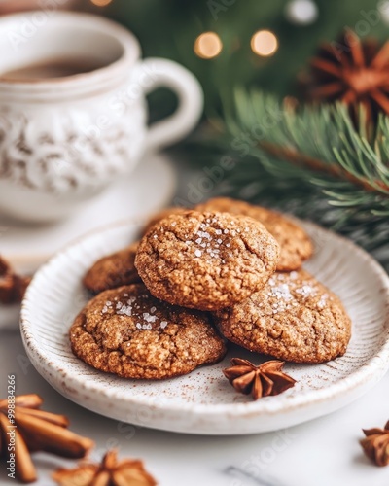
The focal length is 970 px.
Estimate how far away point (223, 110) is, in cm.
59.3
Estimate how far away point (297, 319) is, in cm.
40.8
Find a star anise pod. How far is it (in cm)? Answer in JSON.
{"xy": [258, 377], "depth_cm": 38.6}
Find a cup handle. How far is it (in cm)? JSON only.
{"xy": [185, 95], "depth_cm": 56.1}
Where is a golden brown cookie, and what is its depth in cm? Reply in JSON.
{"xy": [143, 336], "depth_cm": 40.1}
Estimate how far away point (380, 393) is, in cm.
41.4
